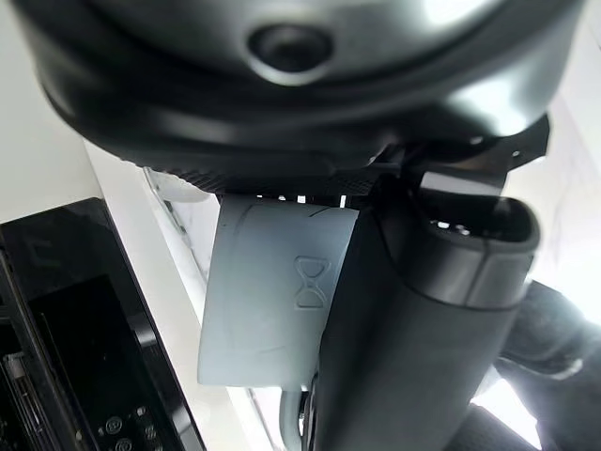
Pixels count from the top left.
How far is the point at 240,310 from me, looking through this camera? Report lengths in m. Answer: Close to 0.088 m.
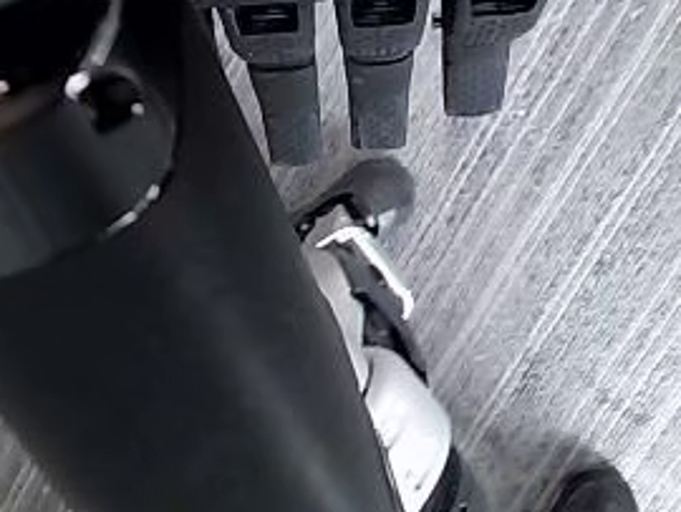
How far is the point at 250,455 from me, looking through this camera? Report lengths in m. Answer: Close to 0.079 m.
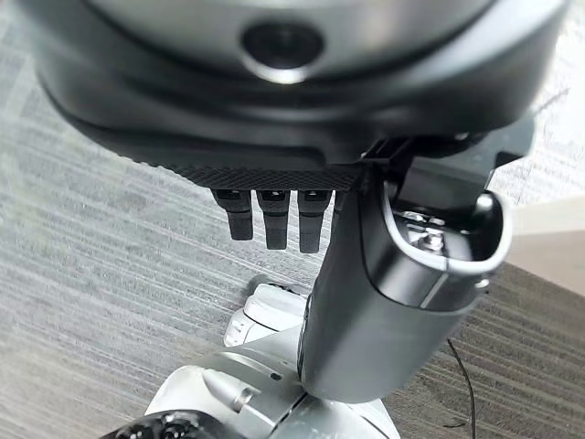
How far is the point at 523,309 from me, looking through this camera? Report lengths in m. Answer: Close to 0.573 m.
